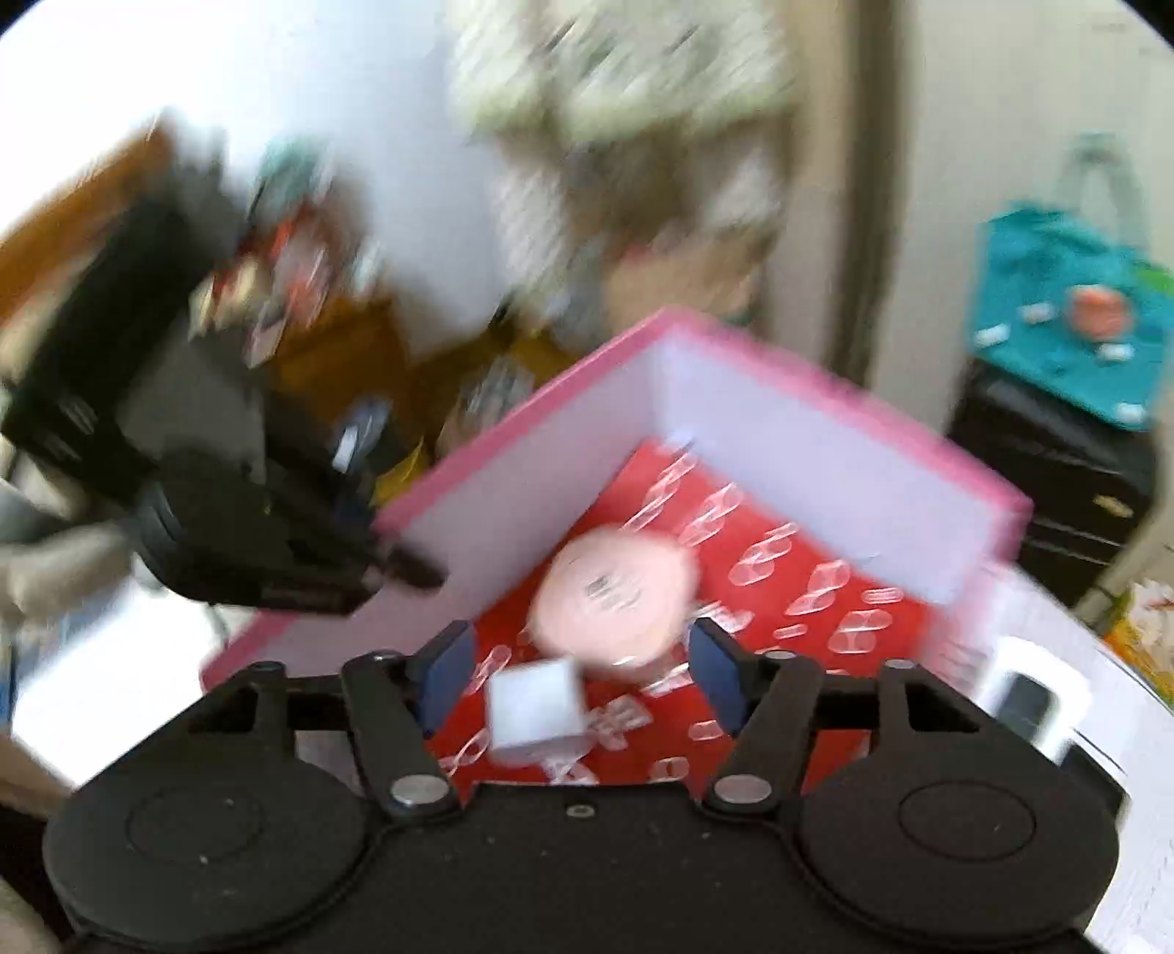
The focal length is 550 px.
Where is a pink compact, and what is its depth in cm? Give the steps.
Location: (613, 601)
Endpoints: (594, 676), (629, 531)
Size in pixels = sqrt((629 - 594)**2 + (676 - 531)**2) = 149 px
Actual size ~ 8.0 cm
Distance from the camera = focal length * actual size / size in pixels = 550 * 8.0 / 149 = 29.5 cm
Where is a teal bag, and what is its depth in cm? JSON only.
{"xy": [1017, 282], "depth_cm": 47.5}
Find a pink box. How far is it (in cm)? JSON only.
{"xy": [874, 485], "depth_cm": 24.0}
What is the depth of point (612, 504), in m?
0.337
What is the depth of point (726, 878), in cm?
4.4
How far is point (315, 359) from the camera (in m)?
0.978
